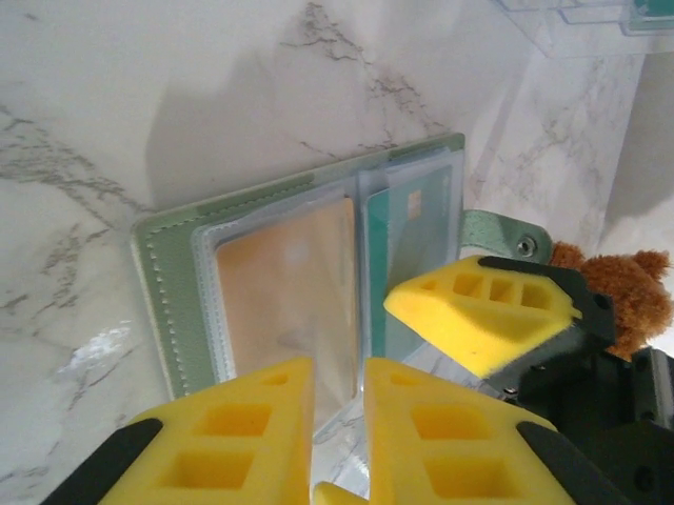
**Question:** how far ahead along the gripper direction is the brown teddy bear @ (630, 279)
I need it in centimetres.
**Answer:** 26.8 centimetres

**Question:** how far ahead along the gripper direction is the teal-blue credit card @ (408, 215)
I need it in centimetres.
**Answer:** 8.6 centimetres

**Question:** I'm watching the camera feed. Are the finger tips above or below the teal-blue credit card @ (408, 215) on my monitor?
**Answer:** below

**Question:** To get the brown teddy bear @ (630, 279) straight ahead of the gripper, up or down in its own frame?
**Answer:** down

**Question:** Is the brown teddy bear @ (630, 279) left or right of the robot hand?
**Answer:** right

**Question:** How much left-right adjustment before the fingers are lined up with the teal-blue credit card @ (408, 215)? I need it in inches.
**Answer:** right 1.1 inches

